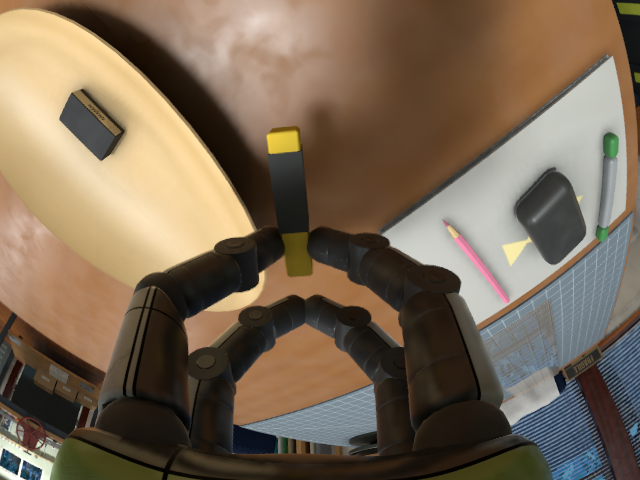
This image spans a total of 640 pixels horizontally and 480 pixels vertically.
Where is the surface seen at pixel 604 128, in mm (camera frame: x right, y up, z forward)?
(266, 104, 157)

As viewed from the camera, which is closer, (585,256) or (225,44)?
(225,44)

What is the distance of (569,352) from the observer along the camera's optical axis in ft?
1.65

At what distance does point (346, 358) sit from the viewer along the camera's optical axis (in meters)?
0.35

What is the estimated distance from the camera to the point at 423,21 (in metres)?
0.13

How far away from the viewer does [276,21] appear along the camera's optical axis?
12.9cm

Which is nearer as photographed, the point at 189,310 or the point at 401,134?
the point at 189,310

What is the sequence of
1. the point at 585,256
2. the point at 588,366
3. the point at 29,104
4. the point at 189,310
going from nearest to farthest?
the point at 189,310 → the point at 29,104 → the point at 585,256 → the point at 588,366

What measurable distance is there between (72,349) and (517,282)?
0.69 metres

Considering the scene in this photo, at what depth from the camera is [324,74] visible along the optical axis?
152 millimetres

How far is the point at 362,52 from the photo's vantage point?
5.65 inches

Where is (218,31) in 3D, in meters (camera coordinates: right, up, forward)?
(-0.060, 0.122, 0.129)

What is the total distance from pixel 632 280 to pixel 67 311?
2727 millimetres

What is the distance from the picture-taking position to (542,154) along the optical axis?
0.18 meters

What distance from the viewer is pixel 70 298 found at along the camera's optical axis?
0.27m

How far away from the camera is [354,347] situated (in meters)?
0.11

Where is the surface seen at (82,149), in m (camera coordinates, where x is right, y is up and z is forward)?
(-0.180, 0.068, 0.156)

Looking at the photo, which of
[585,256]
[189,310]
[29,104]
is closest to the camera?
[189,310]

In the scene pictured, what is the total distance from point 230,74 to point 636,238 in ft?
8.83

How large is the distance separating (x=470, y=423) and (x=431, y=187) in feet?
0.63

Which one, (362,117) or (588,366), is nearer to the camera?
(362,117)

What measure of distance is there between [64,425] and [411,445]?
3.75m

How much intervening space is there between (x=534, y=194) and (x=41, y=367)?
11.723 ft
